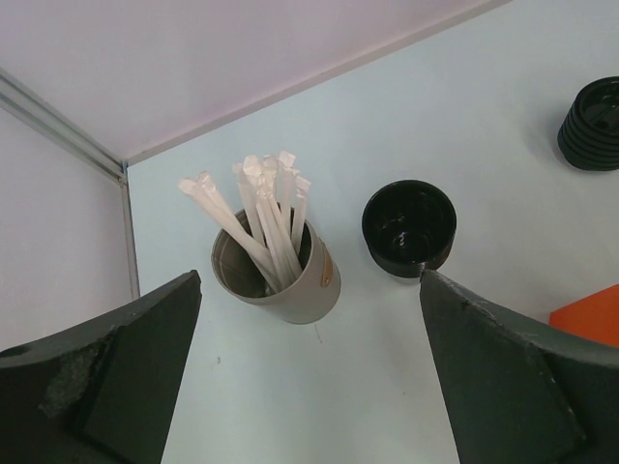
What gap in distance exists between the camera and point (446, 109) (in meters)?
0.557

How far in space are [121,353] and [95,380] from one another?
0.011 meters

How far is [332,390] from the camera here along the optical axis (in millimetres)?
456

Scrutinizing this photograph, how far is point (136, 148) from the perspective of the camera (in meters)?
0.679

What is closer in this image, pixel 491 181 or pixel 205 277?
pixel 491 181

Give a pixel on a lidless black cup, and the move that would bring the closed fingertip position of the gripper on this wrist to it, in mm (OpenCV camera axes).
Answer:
(409,228), offset (114, -25, 291)

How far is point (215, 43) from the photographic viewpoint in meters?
0.547

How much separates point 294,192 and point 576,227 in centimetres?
34.6

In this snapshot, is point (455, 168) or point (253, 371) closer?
point (253, 371)

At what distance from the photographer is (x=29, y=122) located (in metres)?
0.538

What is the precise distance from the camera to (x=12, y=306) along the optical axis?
415mm

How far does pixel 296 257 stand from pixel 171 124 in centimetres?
39.8

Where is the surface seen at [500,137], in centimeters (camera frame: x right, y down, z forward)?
(26.0, -13.5, 52.0)

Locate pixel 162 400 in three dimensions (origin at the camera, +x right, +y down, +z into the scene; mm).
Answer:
(-45, 49, 112)

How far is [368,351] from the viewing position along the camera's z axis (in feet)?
1.517

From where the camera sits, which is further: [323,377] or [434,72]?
[434,72]

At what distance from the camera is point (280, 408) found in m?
0.463

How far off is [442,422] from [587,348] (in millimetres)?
400
